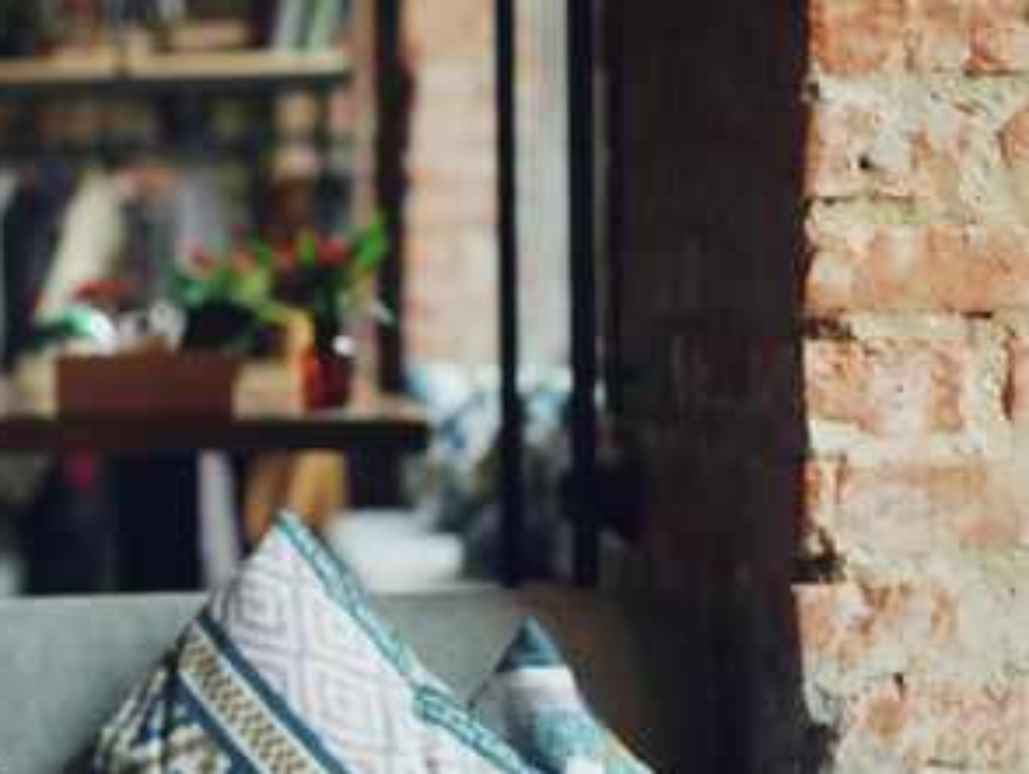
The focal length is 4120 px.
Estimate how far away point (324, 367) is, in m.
4.890
